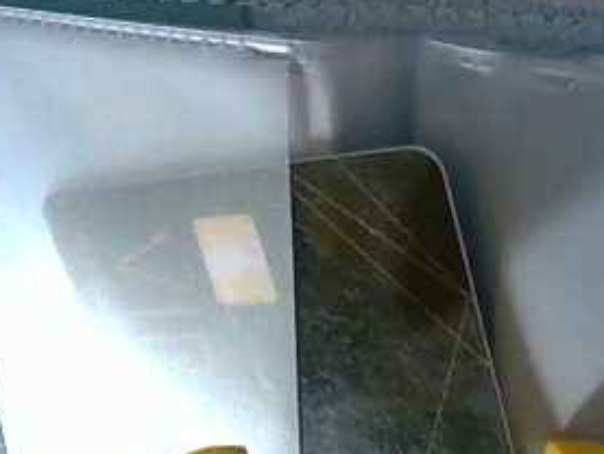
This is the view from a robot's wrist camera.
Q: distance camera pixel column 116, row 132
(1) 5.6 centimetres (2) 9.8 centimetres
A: (2) 9.8 centimetres
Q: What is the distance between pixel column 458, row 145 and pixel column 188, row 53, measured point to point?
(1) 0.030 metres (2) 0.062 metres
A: (1) 0.030 metres
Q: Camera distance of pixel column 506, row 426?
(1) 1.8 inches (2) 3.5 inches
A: (2) 3.5 inches
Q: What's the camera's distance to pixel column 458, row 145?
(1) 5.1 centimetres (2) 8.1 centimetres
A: (2) 8.1 centimetres
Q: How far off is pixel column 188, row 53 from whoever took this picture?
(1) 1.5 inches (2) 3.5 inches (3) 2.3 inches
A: (2) 3.5 inches
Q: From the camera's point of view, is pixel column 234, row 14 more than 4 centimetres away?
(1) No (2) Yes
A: (2) Yes
